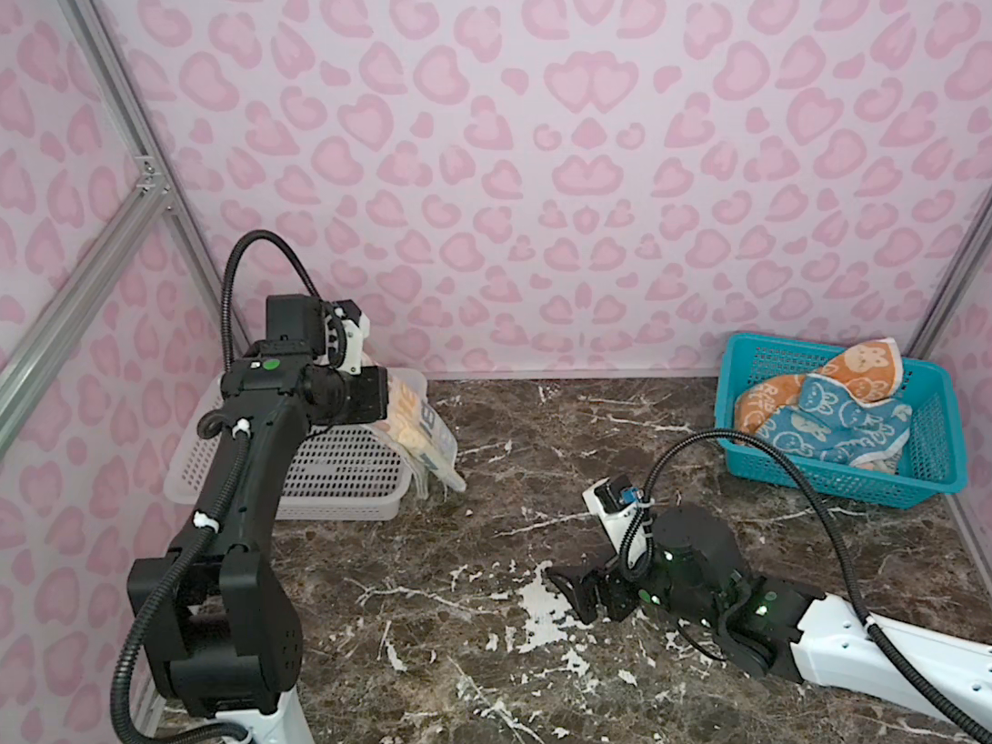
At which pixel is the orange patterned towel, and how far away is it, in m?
(866, 371), 1.091 m
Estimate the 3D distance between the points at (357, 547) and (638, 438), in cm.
48.1
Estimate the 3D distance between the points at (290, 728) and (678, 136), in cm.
85.2
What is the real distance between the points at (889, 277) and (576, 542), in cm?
67.2
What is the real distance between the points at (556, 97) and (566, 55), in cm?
5.5
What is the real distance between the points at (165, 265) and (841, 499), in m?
1.07
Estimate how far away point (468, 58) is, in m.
0.87
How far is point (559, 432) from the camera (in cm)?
115.2
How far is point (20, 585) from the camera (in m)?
0.73
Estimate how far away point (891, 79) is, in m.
0.88
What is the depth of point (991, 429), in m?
1.06
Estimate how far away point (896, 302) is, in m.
1.15
